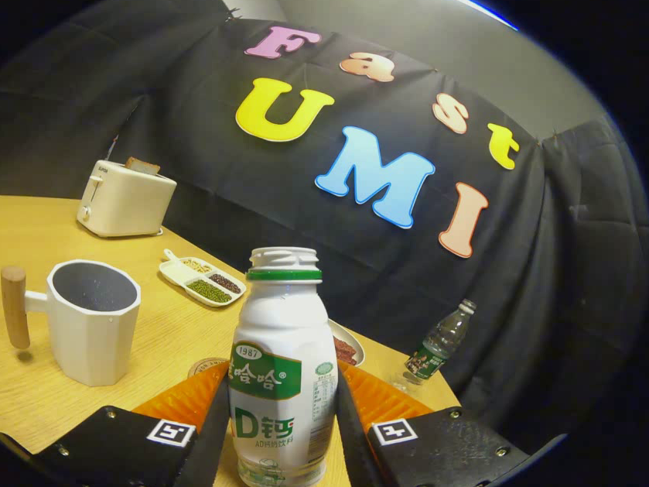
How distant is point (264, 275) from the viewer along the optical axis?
10.6 centimetres

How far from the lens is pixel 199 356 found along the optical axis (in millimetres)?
230

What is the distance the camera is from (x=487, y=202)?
80.1 centimetres

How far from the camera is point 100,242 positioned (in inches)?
14.33

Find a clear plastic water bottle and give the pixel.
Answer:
(438, 344)

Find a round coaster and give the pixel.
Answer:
(206, 364)

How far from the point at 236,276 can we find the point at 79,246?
381 mm

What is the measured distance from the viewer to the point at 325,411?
0.098 meters

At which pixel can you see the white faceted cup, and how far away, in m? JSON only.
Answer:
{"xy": [93, 330], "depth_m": 0.103}

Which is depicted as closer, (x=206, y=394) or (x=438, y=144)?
(x=206, y=394)

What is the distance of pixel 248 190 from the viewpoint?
0.745 metres

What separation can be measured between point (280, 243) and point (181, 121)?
631 mm

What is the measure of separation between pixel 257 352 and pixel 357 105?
35.75 inches

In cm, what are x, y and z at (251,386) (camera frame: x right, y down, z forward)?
(-3.0, 7.1, 9.1)

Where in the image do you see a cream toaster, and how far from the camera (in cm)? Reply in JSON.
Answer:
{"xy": [124, 199], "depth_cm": 39.2}

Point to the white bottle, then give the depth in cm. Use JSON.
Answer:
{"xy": [284, 371], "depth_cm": 9.1}

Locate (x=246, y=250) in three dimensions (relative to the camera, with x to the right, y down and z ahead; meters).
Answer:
(-0.239, 0.023, 0.754)

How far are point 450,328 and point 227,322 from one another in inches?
14.13

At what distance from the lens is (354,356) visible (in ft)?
1.340

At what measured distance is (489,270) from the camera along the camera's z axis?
78.3cm

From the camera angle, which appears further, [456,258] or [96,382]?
[456,258]
